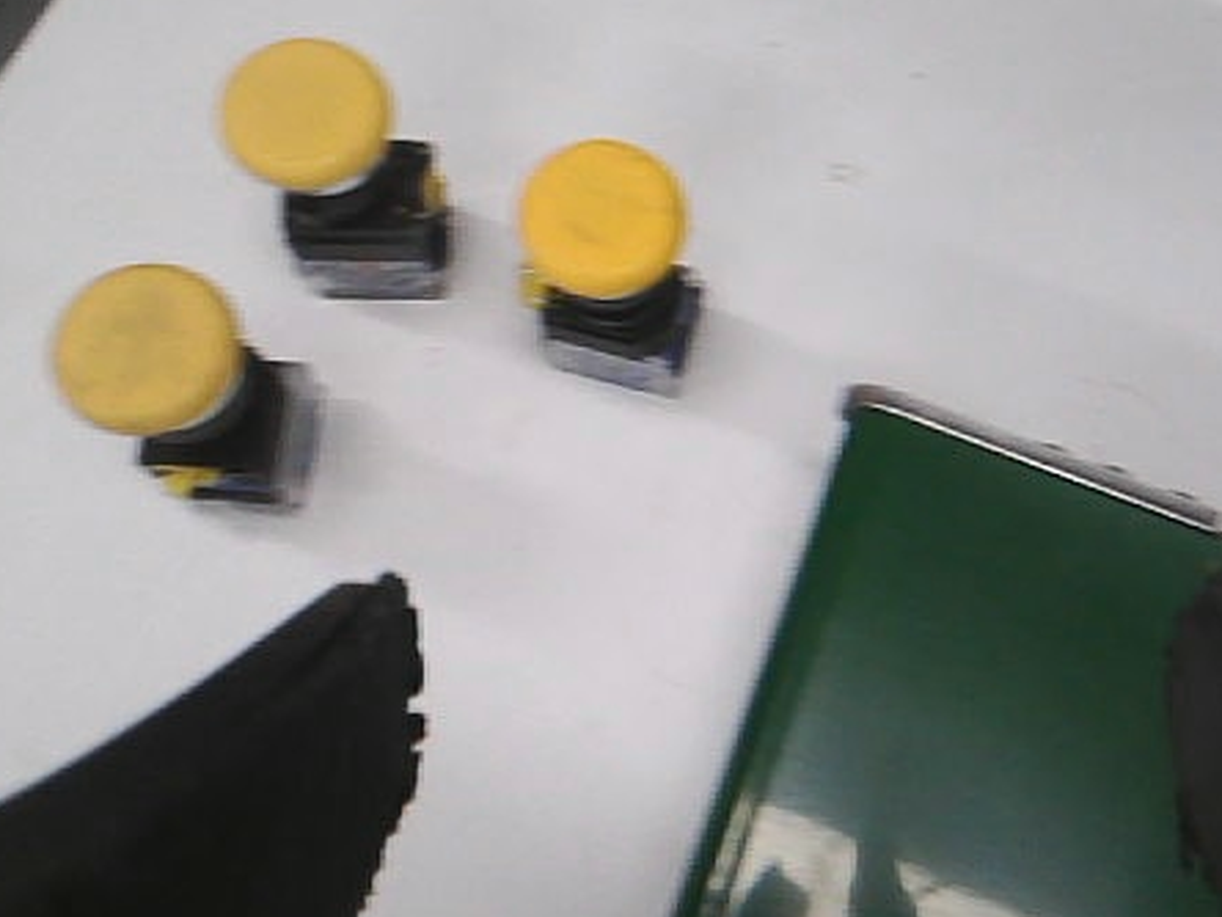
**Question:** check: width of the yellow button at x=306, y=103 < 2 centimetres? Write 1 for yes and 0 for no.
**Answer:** 0

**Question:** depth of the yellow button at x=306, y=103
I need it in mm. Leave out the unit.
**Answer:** 301

